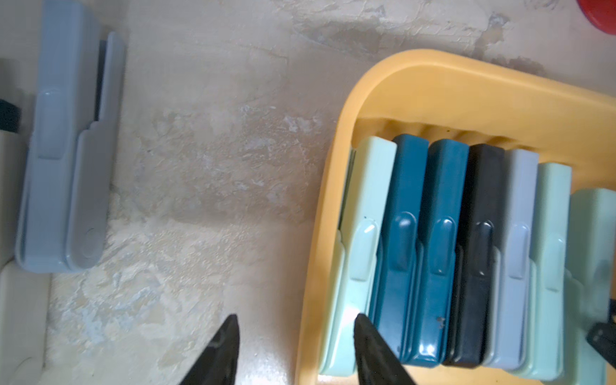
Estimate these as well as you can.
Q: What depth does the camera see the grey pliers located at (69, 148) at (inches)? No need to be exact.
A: 5 in from the camera.
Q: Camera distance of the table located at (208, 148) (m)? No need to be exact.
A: That's 0.17 m.
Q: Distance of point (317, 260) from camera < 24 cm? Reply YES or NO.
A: YES
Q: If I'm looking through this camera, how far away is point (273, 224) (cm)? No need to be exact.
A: Roughly 17 cm.
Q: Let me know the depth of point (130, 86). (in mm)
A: Roughly 159 mm.
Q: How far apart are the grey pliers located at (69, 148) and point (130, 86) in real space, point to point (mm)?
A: My estimate is 57 mm.
